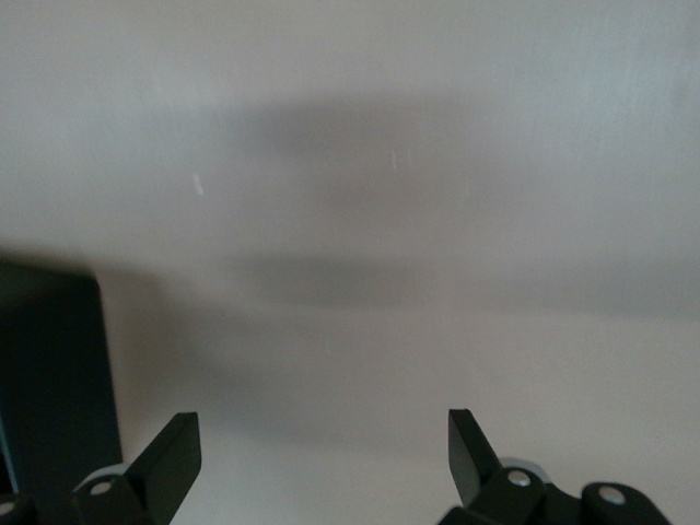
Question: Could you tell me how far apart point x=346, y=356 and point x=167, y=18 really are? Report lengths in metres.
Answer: 0.25 metres

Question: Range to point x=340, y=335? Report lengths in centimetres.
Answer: 31 centimetres

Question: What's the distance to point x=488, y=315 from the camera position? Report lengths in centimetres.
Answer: 28 centimetres

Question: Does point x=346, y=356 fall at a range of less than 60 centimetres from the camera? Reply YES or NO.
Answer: YES

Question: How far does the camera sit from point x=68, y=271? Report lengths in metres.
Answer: 0.34 metres

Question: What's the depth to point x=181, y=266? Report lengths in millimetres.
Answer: 323 millimetres

